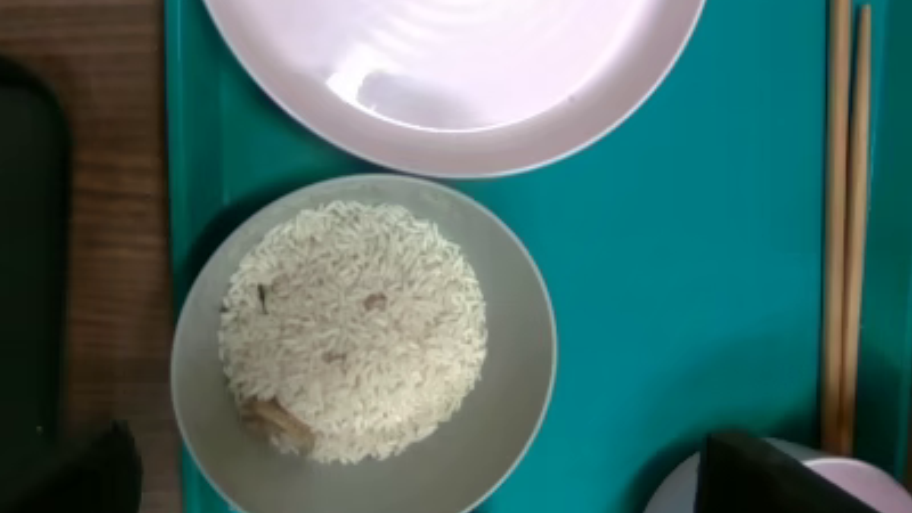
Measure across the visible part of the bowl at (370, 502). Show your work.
Real size ≈ 12.2 cm
Edge pixels: (172, 361), (555, 361)
Apparent size = 555 - 172 = 383 px
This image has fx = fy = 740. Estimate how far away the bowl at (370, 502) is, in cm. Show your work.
Depth = focal length * real size / apparent size = 740 * 12.2 / 383 = 23.6 cm
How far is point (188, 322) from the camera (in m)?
0.220
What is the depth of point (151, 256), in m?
0.260
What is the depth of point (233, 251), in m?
0.223
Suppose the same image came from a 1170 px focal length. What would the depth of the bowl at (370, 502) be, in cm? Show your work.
Depth = focal length * real size / apparent size = 1170 * 12.2 / 383 = 37.3 cm
